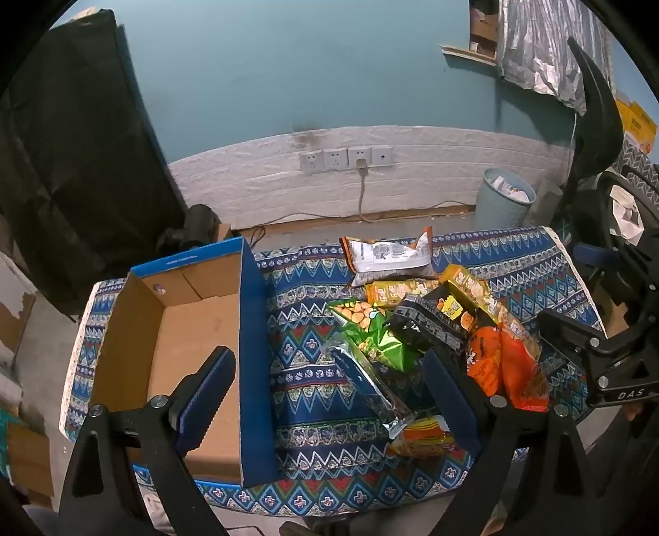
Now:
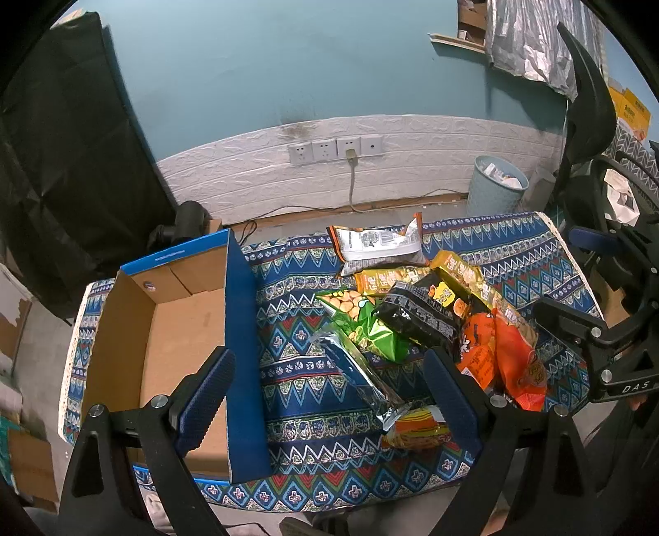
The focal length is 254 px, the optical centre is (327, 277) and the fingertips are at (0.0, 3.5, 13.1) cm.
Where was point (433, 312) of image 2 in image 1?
[441, 325]
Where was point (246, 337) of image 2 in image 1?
[257, 343]
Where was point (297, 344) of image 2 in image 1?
[307, 353]
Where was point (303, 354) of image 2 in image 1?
[313, 363]
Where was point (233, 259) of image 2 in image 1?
[247, 267]
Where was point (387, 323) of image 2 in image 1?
[397, 334]
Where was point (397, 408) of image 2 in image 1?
[403, 417]
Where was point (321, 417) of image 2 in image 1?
[329, 425]
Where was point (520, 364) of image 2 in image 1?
[523, 377]
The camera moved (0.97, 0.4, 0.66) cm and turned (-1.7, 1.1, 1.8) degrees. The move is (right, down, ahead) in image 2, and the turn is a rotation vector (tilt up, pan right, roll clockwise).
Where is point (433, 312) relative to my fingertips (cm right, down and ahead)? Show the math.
In image 1: (441, 325)
Lens distortion: small
With the camera's turn undone = (441, 325) rotated by (1.7, -1.1, -1.8) degrees = (436, 313)
Shift in x = 436 - 433 = 3 px, too small to triangulate
Depth: about 27.2 cm
Right of the camera: about 12.1 cm
Down from the camera: about 4.0 cm
From the fingertips = (right, down, depth) - fingertips = (12.1, 4.0, 27.2) - (0.0, 3.5, 13.1) = (12.1, 0.5, 14.1) cm
Between the fingers? no
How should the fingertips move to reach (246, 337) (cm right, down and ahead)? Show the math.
In image 1: (257, 343)
Lens distortion: small
With the camera's turn undone = (257, 343) rotated by (1.7, -1.1, -1.8) degrees = (254, 338)
Shift in x = 254 - 246 = 8 px, too small to triangulate
Depth: about 29.2 cm
Right of the camera: about -9.9 cm
Down from the camera: about 7.2 cm
From the fingertips = (right, down, depth) - fingertips = (-9.9, 7.2, 29.2) - (0.0, 3.5, 13.1) = (-9.9, 3.7, 16.1) cm
Between the fingers? no
